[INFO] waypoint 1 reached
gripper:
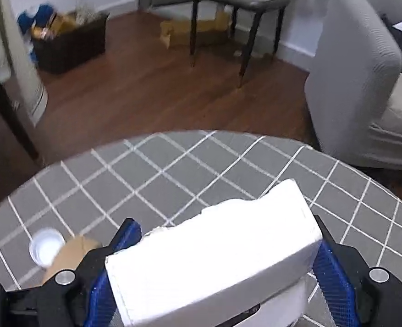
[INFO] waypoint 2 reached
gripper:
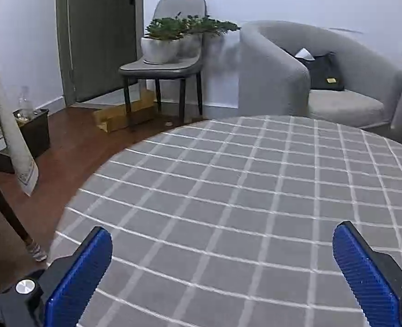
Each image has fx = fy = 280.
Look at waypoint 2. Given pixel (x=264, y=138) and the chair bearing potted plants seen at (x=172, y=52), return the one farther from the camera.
the chair bearing potted plants seen at (x=172, y=52)
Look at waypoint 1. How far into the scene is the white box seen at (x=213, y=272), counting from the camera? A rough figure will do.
83 mm
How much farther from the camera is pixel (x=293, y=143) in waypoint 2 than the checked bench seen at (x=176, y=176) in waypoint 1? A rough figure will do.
122 mm
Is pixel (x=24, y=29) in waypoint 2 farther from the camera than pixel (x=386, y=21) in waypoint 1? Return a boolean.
true
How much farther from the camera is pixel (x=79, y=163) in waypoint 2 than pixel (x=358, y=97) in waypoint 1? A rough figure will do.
732 mm
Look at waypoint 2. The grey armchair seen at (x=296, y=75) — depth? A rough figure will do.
847 mm
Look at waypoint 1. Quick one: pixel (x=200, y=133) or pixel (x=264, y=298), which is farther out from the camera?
pixel (x=200, y=133)
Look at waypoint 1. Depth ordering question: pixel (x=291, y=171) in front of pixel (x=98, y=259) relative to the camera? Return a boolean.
false
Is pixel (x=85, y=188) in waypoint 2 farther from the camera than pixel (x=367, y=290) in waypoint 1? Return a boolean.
true
